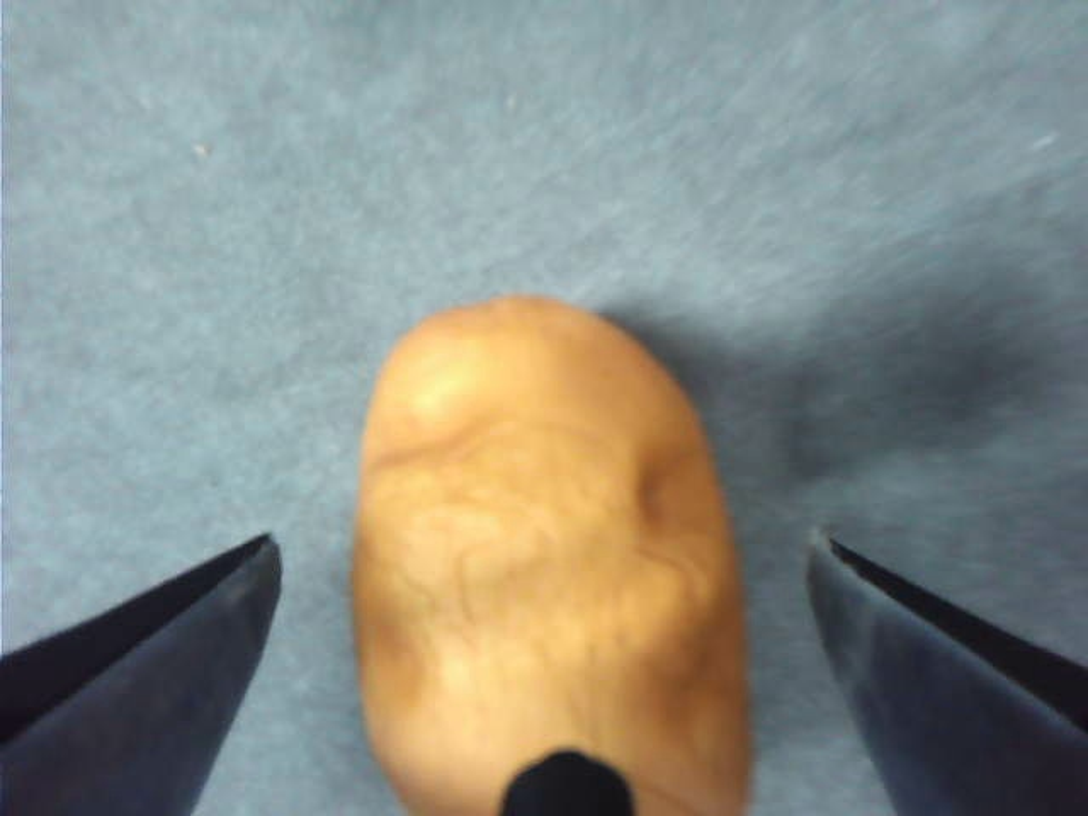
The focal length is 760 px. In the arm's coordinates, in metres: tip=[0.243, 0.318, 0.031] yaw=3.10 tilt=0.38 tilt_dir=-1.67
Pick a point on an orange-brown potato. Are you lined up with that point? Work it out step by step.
Orange-brown potato: pixel (544, 544)
Spot straight below the gripper: (557, 553)
Error right in the picture ≈ -0.003 m
Error up in the picture ≈ 0.008 m
Picture right, in the arm's axes = (cos(yaw), sin(yaw)) = (cos(3.10), sin(3.10)) = (-0.999, 0.042)
Picture up, in the arm's axes = (-sin(yaw), cos(yaw)) = (-0.042, -0.999)
Move = error right · picture right + error up · picture up = -0.003 · (-0.999, 0.042) + 0.008 · (-0.042, -0.999) = (0.003, -0.008) m
Target = tip + move = (0.243, 0.318) + (0.003, -0.008) = (0.246, 0.310) m
Length of the move = √(0.003² + (-0.008)²) = 0.009 m
Lined up (within 0.02 m)? 0.009 < 0.02, so yes
